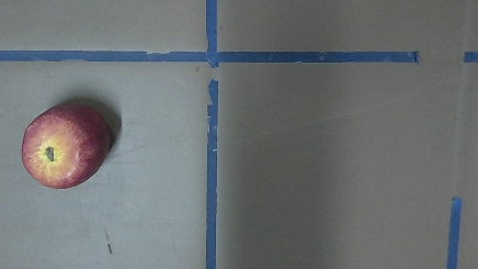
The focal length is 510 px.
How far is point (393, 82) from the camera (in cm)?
48.3
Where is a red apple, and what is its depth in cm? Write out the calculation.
Location: (65, 146)
Edge pixels: (27, 171), (105, 119)
Apparent size = sqrt((105 - 27)^2 + (171 - 119)^2) = 94 px
Real size: about 8.2 cm
Distance = focal length * real size / apparent size = 510 * 8.2 / 94 = 44.5 cm
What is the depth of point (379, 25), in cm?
47.6
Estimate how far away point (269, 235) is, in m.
0.507
